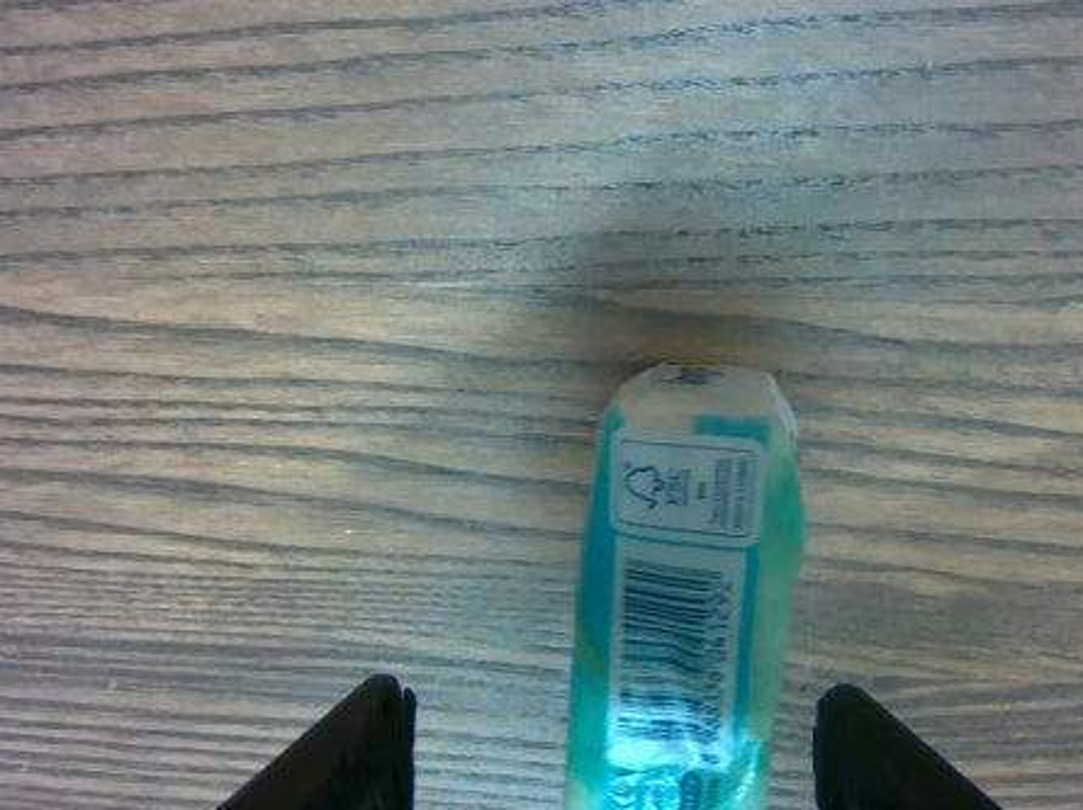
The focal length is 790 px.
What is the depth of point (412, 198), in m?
0.143
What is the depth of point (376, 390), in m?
0.149
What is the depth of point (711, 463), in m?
0.093
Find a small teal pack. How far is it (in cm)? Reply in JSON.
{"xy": [694, 548], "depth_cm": 9.4}
